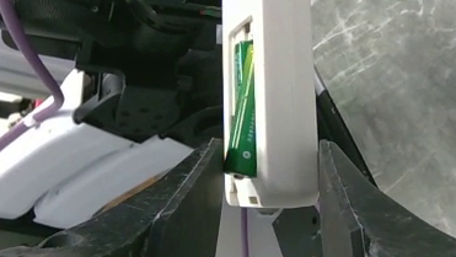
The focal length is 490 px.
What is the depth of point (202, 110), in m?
0.369
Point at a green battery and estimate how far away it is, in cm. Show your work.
Pixel: (242, 149)
Endpoints: (240, 43), (240, 175)
Apparent size = 175 - 43 = 132 px
Actual size ≈ 4.2 cm
Depth = focal length × actual size / apparent size = 490 × 4.2 / 132 = 15.6 cm
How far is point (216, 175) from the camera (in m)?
0.133
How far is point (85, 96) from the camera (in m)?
0.352
